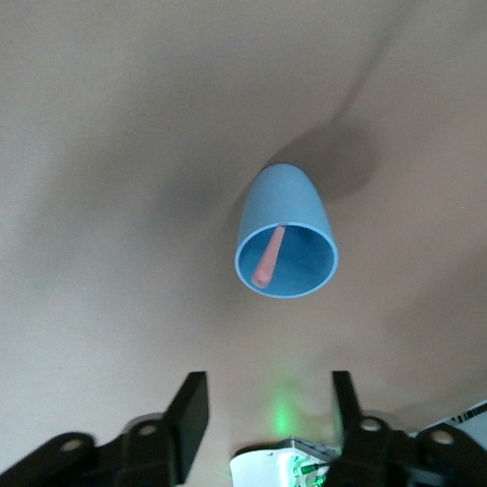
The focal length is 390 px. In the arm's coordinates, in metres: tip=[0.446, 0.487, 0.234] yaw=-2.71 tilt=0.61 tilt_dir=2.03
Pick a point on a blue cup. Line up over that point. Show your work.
Blue cup: at (283, 198)
Going straight down, the gripper lands at: (273, 134)
Gap right in the picture ≈ 0.007 m
Gap up in the picture ≈ -0.016 m
Picture right, in the arm's axes = (cos(yaw), sin(yaw)) = (cos(-2.71), sin(-2.71)) = (-0.908, -0.418)
Picture up, in the arm's axes = (-sin(yaw), cos(yaw)) = (0.418, -0.908)
Move = gap right · picture right + gap up · picture up = 0.007 · (-0.908, -0.418) + (-0.016) · (0.418, -0.908) = (-0.013, 0.012) m
Goal = tip + move = (0.446, 0.487) + (-0.013, 0.012) = (0.433, 0.499) m
Distance to move = √((-0.013)² + 0.012²) = 0.018 m
Lined up to begin with (within 0.02 m)? 0.018 < 0.02, so yes
